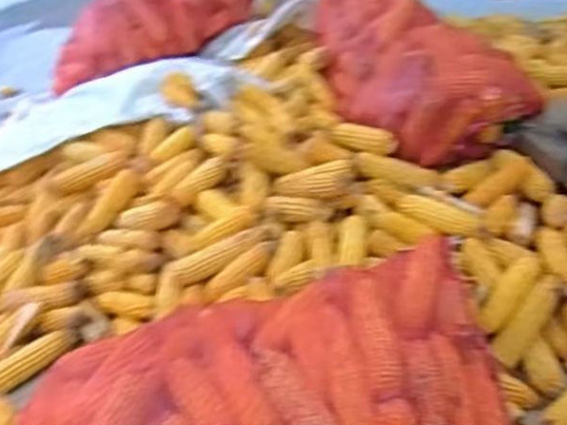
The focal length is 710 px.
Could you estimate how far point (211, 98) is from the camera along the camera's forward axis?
1734 mm

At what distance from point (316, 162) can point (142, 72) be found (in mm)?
591

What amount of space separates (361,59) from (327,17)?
11.22 inches

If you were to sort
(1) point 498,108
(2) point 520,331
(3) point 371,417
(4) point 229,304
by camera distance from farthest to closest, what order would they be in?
(1) point 498,108, (2) point 520,331, (4) point 229,304, (3) point 371,417

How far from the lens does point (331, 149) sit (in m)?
1.531

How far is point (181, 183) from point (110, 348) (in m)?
0.605

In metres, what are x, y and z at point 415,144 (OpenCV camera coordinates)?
(0.284, -0.145, 1.498)

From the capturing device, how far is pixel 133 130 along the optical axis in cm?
178.9

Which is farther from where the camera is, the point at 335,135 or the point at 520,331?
the point at 335,135

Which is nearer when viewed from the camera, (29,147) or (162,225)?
(162,225)

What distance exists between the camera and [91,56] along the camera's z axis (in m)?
2.270

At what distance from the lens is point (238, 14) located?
7.081ft

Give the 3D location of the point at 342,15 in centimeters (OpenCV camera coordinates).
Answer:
(15.4, -51.3, 182.8)

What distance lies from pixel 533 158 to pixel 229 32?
1072 millimetres

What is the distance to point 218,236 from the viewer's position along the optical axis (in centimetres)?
145.3

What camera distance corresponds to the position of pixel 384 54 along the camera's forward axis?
1607 millimetres

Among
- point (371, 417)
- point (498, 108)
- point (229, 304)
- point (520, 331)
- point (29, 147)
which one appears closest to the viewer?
point (371, 417)

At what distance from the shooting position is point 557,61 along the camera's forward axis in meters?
2.104

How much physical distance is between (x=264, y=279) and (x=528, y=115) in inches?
27.07

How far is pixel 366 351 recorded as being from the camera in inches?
36.24

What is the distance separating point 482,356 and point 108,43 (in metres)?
1.651

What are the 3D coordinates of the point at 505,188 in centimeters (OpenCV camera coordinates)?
(44.9, -4.9, 139.8)
